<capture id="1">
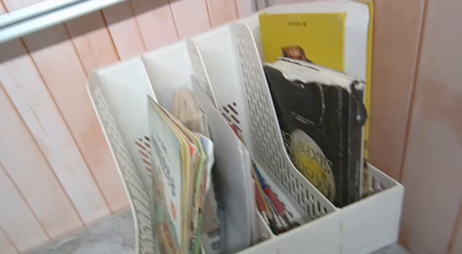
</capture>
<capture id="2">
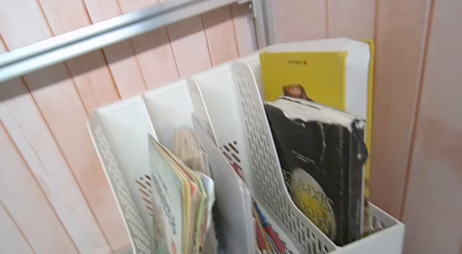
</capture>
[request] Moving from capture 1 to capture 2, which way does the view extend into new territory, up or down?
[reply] Up
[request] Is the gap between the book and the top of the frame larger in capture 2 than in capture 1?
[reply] Yes
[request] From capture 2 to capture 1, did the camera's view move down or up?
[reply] Down
